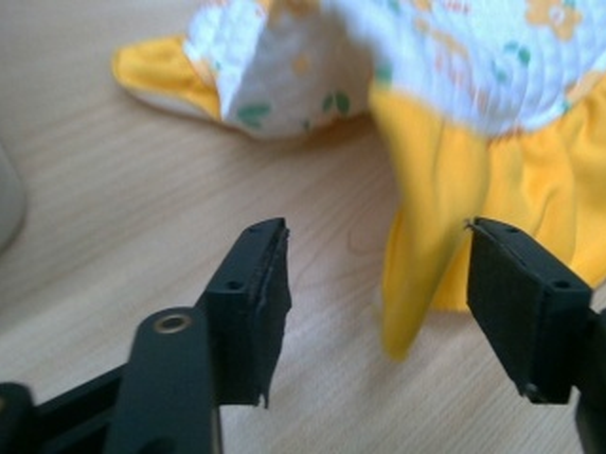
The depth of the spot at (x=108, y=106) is 20.7 cm.
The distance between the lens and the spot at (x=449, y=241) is 10.6 cm.
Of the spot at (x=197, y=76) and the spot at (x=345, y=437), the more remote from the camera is the spot at (x=197, y=76).
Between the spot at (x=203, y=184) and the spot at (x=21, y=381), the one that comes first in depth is the spot at (x=21, y=381).
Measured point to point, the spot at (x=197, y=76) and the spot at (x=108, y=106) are 4.5 cm apart.
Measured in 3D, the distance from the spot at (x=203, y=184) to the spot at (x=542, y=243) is 14.6 cm.
